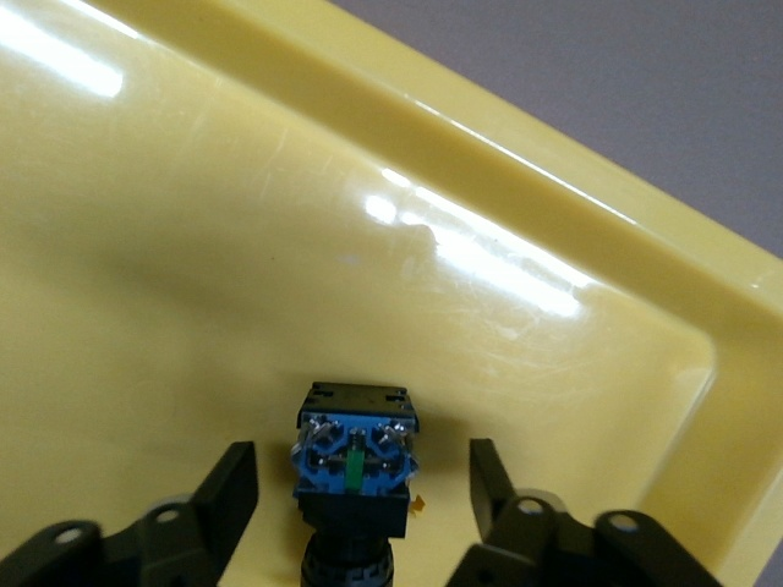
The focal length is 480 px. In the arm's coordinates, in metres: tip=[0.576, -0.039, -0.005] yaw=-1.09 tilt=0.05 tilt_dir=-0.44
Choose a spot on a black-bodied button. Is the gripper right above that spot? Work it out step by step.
Black-bodied button: at (354, 471)
Going straight down, the gripper lands at: (363, 467)
Error right in the picture: about -0.002 m
Error up in the picture: about 0.013 m
Picture right, in the arm's axes = (cos(yaw), sin(yaw)) = (cos(-1.09), sin(-1.09)) = (0.462, -0.887)
Picture up, in the arm's axes = (-sin(yaw), cos(yaw)) = (0.887, 0.462)
Move = error right * picture right + error up * picture up = -0.002 * (0.462, -0.887) + 0.013 * (0.887, 0.462) = (0.011, 0.008) m
New position = tip + move = (0.576, -0.039) + (0.011, 0.008) = (0.587, -0.031) m
Distance to move = sqrt(0.011^2 + 0.008^2) = 0.014 m
Lined up (within 0.02 m)? 0.014 < 0.02, so yes
